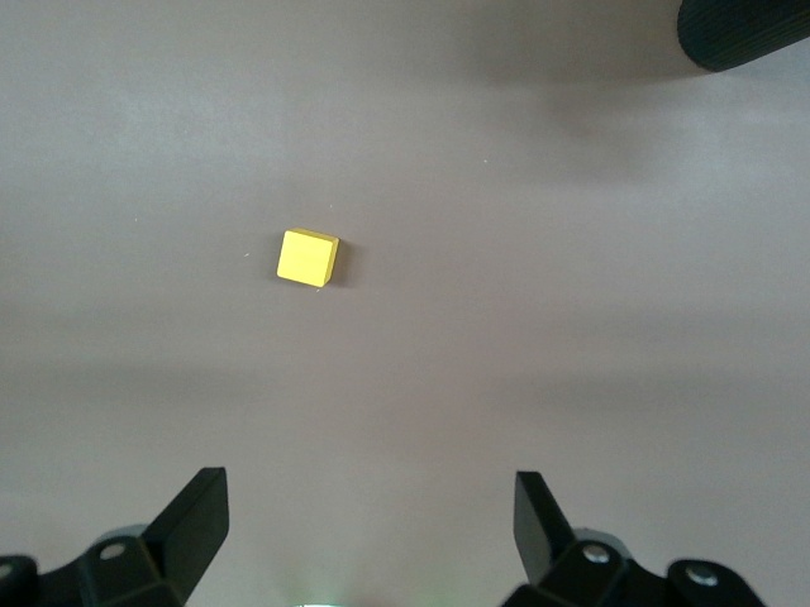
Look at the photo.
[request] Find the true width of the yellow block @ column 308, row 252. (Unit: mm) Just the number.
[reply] 54
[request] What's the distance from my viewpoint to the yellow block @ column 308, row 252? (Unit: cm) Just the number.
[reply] 50.2
